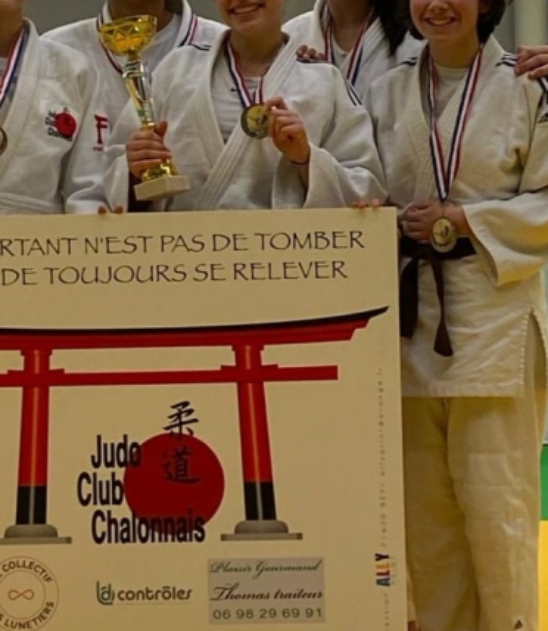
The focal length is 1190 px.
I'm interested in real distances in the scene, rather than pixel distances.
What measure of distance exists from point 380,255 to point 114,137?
2.42 feet

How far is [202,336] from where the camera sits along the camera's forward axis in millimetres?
2450

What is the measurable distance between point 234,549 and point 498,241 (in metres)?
0.85

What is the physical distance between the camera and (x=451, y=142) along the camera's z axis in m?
2.63

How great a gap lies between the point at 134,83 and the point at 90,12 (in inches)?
556

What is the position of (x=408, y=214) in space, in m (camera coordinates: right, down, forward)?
(0.30, -0.22, 2.65)

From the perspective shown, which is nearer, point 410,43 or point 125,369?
point 125,369

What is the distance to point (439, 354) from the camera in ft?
8.58

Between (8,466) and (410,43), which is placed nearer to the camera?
(8,466)

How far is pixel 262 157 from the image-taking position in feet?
8.62

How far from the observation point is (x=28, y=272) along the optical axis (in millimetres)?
2444

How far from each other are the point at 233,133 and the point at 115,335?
53 cm

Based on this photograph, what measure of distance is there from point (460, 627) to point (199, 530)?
681 millimetres

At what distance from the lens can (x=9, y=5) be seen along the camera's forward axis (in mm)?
2739

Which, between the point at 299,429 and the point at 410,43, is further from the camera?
the point at 410,43

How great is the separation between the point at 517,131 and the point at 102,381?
1.04 meters

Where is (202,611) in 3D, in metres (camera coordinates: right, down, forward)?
(-0.15, 0.60, 2.49)

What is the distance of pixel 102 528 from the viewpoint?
8.12 feet

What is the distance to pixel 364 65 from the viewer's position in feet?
9.69

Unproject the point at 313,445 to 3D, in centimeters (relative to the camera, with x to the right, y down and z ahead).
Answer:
(8, 27, 246)

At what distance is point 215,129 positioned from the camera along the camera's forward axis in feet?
8.65
